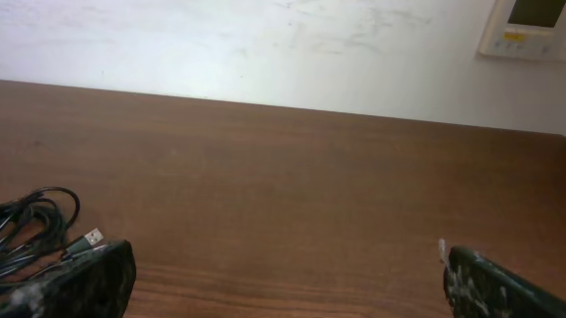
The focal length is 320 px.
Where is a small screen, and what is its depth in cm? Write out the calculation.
Location: (534, 17)
Edges: (513, 5), (561, 10)
Size in pixels = √((561 − 513)² + (10 − 5)²) = 48 px
Actual size ≈ 8.2 cm
Depth = focal length × actual size ÷ size in pixels = 320 × 8.2 ÷ 48 = 54.7 cm
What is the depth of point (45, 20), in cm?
56.5
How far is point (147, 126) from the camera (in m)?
0.514
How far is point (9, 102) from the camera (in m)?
0.538
